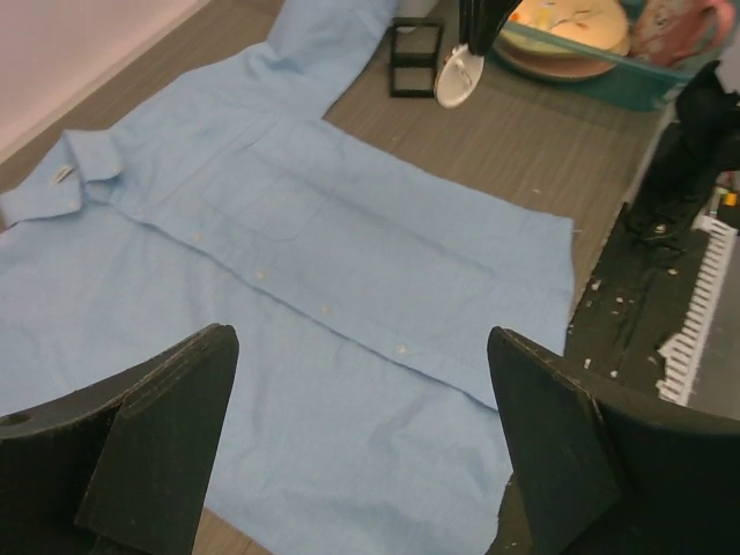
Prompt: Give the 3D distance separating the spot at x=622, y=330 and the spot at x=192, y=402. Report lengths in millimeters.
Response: 479 millimeters

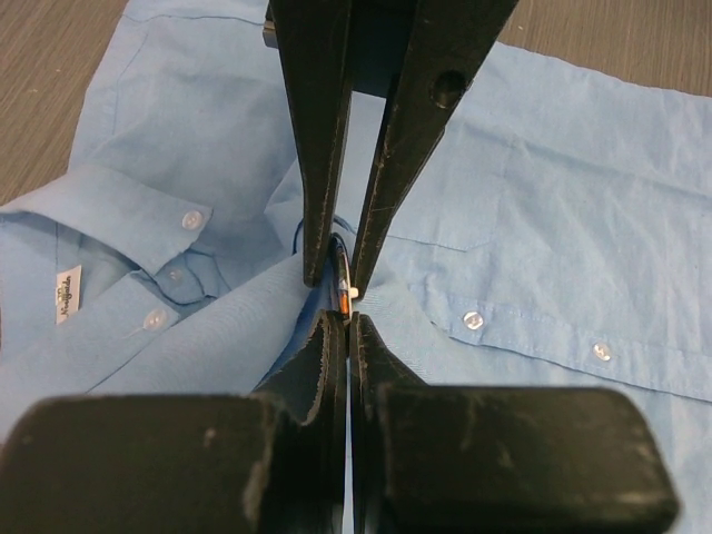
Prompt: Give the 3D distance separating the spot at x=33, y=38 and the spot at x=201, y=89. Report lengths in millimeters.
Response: 124 millimeters

